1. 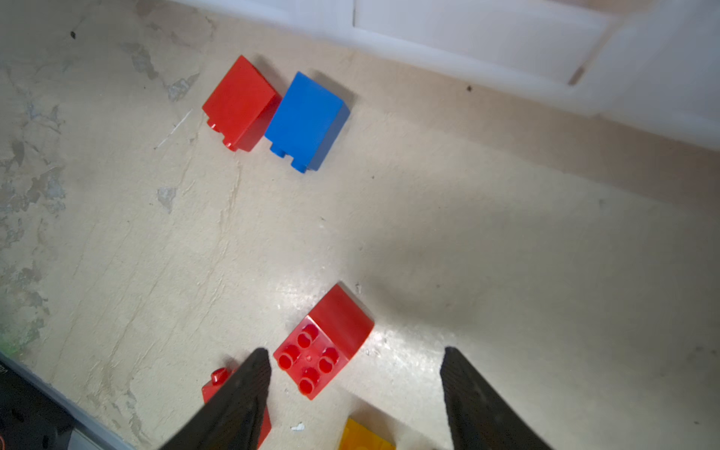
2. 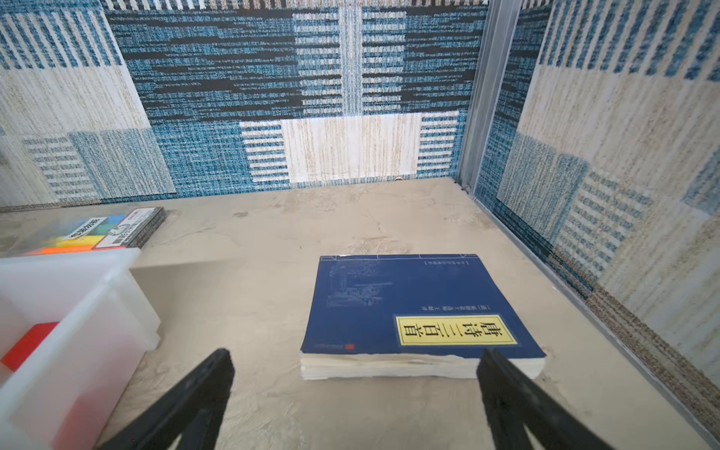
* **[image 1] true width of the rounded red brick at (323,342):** 33 mm.
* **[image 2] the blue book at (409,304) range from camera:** 241 mm.
